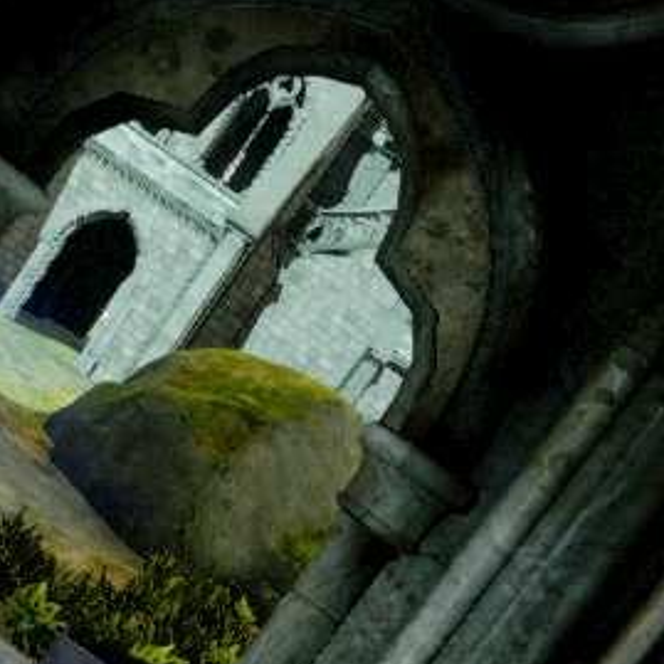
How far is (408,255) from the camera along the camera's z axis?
175 centimetres

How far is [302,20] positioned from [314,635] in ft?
4.27

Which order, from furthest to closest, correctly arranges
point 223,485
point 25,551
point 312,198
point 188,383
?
point 312,198
point 188,383
point 223,485
point 25,551

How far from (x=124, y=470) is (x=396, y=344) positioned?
1533cm

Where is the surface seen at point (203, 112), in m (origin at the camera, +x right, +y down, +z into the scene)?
(-0.28, -0.46, 1.73)

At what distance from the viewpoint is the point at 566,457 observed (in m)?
1.61

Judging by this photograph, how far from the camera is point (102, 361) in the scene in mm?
23657

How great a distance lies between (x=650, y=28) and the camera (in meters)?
1.78

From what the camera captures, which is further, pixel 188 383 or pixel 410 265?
pixel 188 383

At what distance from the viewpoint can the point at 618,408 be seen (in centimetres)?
164

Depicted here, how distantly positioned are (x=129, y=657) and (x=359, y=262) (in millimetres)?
21324

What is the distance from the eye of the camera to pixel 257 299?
985 inches

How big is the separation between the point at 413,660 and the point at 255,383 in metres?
11.7

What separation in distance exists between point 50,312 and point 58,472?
2459 cm

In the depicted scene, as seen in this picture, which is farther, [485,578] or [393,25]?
[393,25]

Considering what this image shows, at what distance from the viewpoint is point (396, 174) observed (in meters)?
29.1

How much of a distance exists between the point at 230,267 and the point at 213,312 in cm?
387

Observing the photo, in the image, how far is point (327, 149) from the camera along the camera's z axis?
78.4 feet

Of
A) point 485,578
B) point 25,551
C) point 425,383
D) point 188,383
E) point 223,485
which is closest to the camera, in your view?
point 485,578

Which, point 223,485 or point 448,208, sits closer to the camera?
point 448,208

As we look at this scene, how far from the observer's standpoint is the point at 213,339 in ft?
81.3

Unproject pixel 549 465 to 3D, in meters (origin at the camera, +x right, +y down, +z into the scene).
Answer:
(0.41, 0.27, 1.61)

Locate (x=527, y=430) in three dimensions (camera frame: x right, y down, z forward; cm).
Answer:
(40, 22, 175)
